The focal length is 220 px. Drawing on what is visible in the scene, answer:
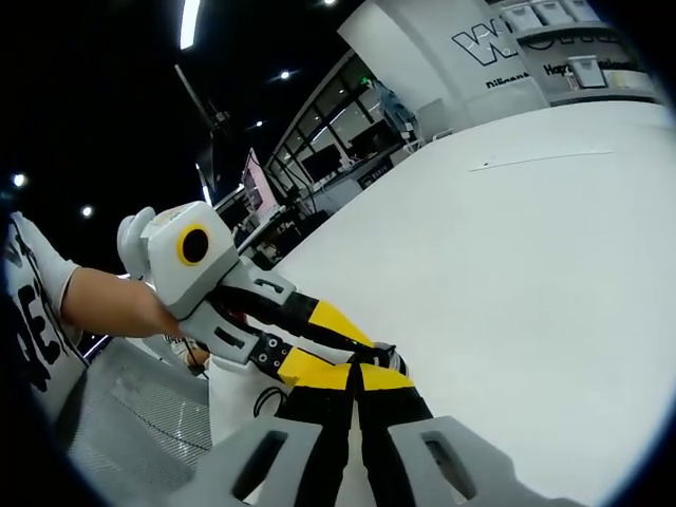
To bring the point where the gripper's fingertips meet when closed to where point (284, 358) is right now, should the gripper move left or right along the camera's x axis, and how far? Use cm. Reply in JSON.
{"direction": "left", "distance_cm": 4.2}

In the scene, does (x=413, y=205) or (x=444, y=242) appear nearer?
(x=444, y=242)

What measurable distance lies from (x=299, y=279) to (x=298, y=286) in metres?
0.032

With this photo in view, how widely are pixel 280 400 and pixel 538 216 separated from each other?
30.4cm

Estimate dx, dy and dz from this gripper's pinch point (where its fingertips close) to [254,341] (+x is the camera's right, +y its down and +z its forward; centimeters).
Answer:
(-6.4, -1.0, 0.1)

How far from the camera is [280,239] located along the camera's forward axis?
10.522ft

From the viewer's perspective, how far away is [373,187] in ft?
2.363

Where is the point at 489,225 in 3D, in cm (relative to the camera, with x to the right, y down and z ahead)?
(14.9, -3.6, 20.1)

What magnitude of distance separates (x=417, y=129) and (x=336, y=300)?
2314 mm

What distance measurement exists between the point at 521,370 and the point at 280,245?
131.54 inches

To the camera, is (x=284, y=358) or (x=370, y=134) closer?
(x=284, y=358)

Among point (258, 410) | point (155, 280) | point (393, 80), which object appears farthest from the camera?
point (393, 80)

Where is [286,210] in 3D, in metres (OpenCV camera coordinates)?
(-0.207, -0.167, 0.728)

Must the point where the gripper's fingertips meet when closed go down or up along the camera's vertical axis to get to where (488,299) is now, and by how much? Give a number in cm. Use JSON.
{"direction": "up", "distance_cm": 3.3}

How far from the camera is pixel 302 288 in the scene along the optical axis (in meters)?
0.368

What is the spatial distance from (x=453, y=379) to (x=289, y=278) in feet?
1.303

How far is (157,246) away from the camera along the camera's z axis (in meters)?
0.100

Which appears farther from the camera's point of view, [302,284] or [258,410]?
[302,284]

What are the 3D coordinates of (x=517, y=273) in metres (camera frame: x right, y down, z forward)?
(0.128, 0.010, 0.134)

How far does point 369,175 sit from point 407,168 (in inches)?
55.71

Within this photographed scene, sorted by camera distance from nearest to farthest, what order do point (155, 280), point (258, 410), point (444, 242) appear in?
point (155, 280) < point (258, 410) < point (444, 242)

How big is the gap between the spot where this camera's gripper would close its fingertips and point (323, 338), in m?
0.032

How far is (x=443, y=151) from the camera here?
0.619m

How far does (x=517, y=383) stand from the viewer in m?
0.078

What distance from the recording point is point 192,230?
0.121 m

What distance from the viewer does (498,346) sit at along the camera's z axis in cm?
10.4

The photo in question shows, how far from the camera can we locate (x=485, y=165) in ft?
1.079
